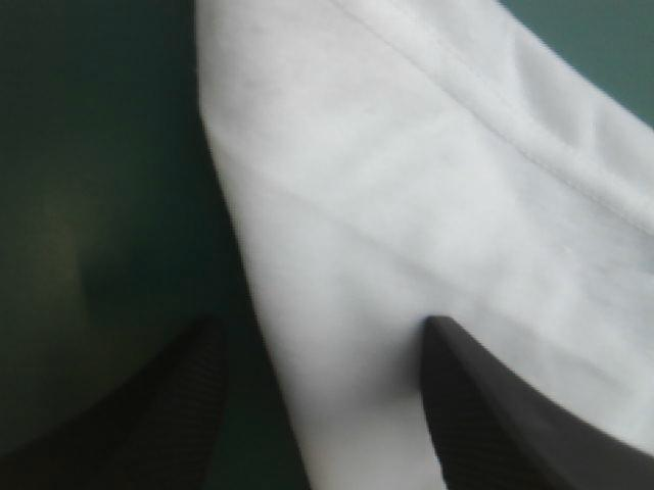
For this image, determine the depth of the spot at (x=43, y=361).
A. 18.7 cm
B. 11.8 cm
B
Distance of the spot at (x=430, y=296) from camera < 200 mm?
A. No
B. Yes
B
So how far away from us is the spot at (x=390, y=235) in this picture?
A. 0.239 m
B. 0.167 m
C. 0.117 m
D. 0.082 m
C
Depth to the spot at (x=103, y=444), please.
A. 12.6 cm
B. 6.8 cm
B
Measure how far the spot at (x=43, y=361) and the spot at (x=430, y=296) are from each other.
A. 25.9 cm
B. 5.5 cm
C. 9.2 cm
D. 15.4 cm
C
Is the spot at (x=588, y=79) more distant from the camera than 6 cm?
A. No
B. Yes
B
